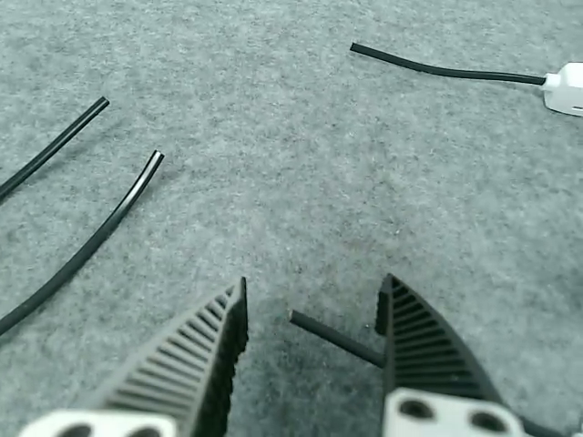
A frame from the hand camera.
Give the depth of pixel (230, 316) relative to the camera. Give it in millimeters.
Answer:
107 mm.
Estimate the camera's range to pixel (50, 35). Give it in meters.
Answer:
0.204 m.
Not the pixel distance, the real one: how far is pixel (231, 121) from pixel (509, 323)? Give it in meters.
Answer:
0.148 m.
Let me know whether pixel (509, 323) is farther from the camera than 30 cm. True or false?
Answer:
False.
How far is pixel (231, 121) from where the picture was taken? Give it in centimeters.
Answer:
19.2 cm.
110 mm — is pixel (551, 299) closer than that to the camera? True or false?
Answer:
False.
